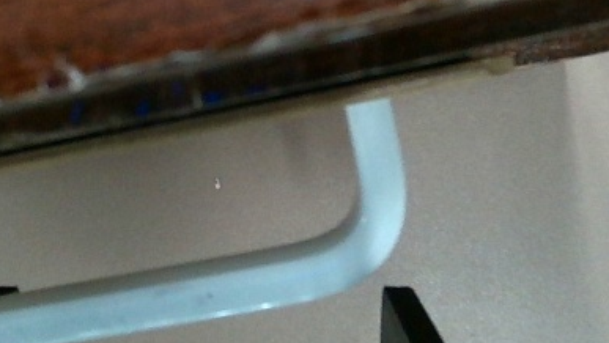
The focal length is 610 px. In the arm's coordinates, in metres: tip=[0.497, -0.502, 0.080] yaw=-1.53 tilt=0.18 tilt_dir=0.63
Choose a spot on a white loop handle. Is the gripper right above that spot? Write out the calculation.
White loop handle: at (206, 291)
Going straight down, the gripper lands at: (239, 250)
Gap right in the image ≈ 0.012 m (measured in the arm's xy plane; from this camera angle, the point appears left of the landing spot)
Gap up in the image ≈ 0.024 m (measured in the arm's xy plane; from this camera angle, the point appears below the landing spot)
Image right, in the arm's axes = (cos(yaw), sin(yaw)) = (cos(-1.53), sin(-1.53)) = (0.041, -0.999)
Image up, in the arm's axes = (-sin(yaw), cos(yaw)) = (0.999, 0.041)
Move = gap right × image right + gap up × image up = 0.012 × (0.041, -0.999) + 0.024 × (0.999, 0.041) = (0.024, -0.011) m
New position = tip + move = (0.497, -0.502) + (0.024, -0.011) = (0.521, -0.513) m
Distance to move = √(0.024² + (-0.011)²) = 0.026 m
Lined up (within 0.02 m)? 0.026 ≥ 0.02, so no
